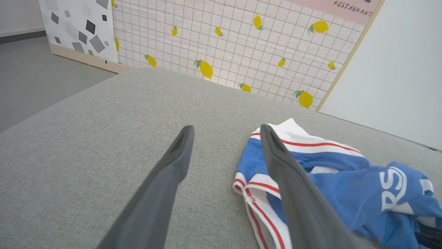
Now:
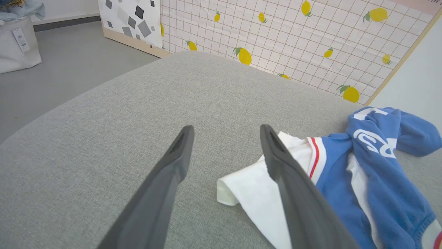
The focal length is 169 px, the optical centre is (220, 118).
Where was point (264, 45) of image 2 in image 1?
[223, 57]
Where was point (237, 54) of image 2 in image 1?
[198, 66]
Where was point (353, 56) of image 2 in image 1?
[303, 64]
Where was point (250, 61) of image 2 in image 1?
[212, 73]
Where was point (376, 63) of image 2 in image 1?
[323, 69]
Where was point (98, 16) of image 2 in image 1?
[43, 32]
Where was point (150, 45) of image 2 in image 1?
[105, 61]
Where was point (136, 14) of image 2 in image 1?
[87, 28]
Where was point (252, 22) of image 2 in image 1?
[210, 35]
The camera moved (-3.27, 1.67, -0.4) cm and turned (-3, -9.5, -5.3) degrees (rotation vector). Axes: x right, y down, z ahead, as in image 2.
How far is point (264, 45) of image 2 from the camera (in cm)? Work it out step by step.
Match in image 1: (223, 57)
Lens distortion: small
Corrected for the turn = (223, 57) rotated by (3, 9.5, 5.3) degrees = (258, 47)
Disparity in x = 258 - 264 = -6 px, too small to triangulate
Depth ~ 88.2 cm
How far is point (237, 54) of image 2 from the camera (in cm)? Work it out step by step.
Match in image 1: (198, 66)
Lens distortion: small
Corrected for the turn = (198, 66) rotated by (3, 9.5, 5.3) degrees = (231, 56)
Disparity in x = 231 - 237 = -6 px, too small to triangulate
Depth ~ 96.2 cm
